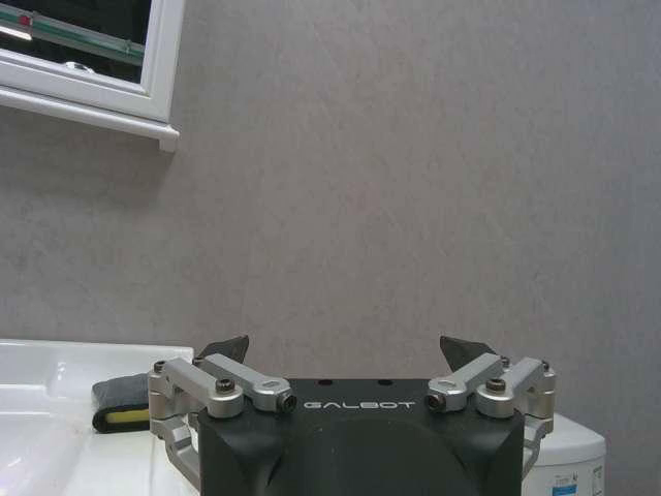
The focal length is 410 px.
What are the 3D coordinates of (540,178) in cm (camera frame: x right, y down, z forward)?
(61.1, -20.7, 112.0)

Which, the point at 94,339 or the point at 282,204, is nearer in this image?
the point at 94,339

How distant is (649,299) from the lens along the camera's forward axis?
131.4cm

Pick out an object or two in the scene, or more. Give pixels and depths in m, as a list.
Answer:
- towel (119, 401): 0.569 m

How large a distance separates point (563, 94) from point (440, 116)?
0.45 m

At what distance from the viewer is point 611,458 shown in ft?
4.12

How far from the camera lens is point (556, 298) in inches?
45.38

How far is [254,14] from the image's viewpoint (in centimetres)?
80.8

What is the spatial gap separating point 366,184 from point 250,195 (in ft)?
0.88

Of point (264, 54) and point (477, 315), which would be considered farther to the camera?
point (477, 315)

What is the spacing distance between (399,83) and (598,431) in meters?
1.21

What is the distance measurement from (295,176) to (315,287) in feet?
0.80

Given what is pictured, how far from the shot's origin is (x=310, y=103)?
0.86 meters

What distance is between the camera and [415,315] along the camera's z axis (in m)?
0.98

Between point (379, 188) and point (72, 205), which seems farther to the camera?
point (379, 188)

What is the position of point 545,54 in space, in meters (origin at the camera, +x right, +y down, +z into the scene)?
(0.628, -0.557, 1.118)

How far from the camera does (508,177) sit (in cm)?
107.7

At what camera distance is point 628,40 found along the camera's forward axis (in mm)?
1239
